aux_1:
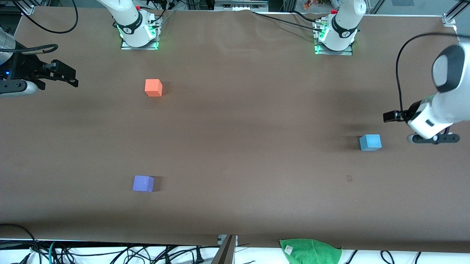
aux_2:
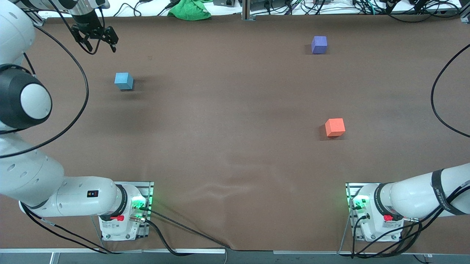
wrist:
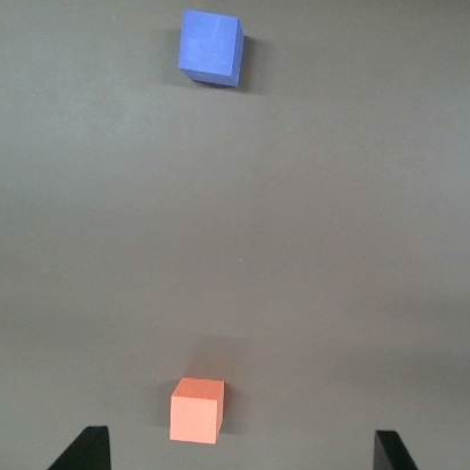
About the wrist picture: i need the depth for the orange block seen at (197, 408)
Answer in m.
Roughly 0.577 metres from the viewpoint.
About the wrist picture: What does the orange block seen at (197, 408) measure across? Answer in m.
Probably around 0.067 metres.
